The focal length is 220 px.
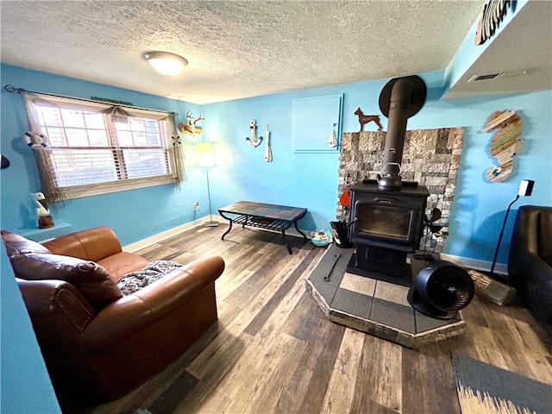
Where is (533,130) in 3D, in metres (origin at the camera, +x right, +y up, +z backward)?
(2.52, 0.75, -2.13)

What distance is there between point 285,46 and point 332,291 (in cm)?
213

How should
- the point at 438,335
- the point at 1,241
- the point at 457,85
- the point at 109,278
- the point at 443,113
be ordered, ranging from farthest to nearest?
the point at 443,113
the point at 457,85
the point at 438,335
the point at 109,278
the point at 1,241

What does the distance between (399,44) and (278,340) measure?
2513 millimetres

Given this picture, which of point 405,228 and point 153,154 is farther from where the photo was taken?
point 153,154

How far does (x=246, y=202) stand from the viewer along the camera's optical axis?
385 cm

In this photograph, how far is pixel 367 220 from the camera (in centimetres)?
215

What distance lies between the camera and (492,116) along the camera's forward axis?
2213 mm

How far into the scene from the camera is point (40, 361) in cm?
66

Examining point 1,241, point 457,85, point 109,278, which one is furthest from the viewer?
point 457,85

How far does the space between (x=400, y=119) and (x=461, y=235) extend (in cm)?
160

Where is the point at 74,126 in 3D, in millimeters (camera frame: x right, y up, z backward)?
(-2304, 923, -2486)

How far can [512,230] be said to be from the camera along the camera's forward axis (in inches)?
88.6

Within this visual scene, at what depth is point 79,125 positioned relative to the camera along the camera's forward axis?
2525mm

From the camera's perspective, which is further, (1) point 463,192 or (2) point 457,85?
(1) point 463,192

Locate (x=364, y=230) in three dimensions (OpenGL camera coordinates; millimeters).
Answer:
(875, -235, -2150)

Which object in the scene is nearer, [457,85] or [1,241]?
[1,241]

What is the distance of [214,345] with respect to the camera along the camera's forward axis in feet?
5.29

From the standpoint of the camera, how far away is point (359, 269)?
2258 millimetres

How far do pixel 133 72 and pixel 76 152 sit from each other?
116 centimetres

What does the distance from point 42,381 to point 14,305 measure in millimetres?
279

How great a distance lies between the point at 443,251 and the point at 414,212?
1.31m

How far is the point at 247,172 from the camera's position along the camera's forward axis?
3.78m
